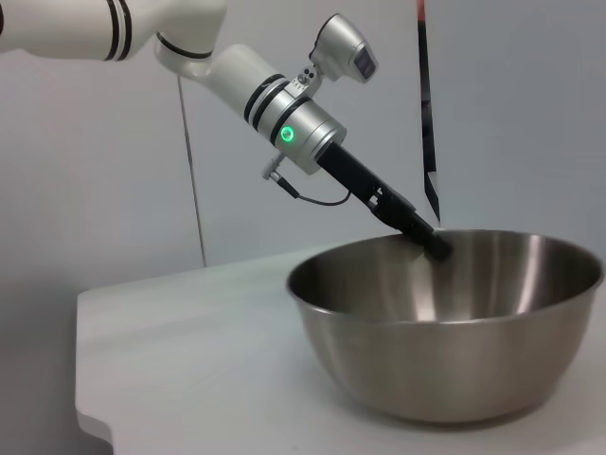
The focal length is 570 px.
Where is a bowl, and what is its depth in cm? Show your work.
Location: (468, 338)
Edge pixels: (305, 327), (585, 327)
Apparent size = 585 - 305 = 280 px
Real size ≈ 18.8 cm
Distance = focal length × real size / apparent size = 570 × 18.8 / 280 = 38.3 cm
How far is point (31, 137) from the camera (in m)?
0.80
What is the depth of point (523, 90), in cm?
79.8
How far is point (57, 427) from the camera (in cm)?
85.8
